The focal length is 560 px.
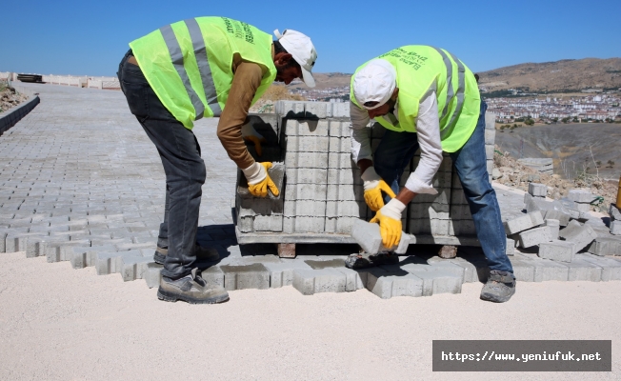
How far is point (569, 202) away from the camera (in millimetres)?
7441

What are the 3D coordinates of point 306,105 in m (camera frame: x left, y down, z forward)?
(0.04, -0.70, 4.58)

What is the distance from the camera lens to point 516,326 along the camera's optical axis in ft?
11.7

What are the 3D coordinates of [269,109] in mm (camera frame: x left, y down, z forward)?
(1245, -2448, 16844)

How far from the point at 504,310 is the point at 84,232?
3616 mm

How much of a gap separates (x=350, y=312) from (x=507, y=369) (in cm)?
104

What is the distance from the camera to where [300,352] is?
307 cm

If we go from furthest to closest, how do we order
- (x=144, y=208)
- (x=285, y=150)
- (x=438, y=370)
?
(x=144, y=208)
(x=285, y=150)
(x=438, y=370)

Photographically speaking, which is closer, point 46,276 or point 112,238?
point 46,276

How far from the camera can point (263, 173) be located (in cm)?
400

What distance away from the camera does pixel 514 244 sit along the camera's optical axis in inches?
202

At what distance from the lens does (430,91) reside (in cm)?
355

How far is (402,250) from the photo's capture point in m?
3.88

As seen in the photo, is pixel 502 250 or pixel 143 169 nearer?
pixel 502 250

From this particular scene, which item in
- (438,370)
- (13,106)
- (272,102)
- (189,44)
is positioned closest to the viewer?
(438,370)

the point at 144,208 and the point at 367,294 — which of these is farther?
the point at 144,208

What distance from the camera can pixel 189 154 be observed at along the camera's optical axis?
362 centimetres

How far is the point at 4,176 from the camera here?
7.80m

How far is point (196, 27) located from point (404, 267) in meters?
2.33

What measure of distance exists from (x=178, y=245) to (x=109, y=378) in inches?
44.5

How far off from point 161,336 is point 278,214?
1477 millimetres

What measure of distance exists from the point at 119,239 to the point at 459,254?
294cm

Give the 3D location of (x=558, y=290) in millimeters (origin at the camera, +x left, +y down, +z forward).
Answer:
(-1899, 762, 4289)
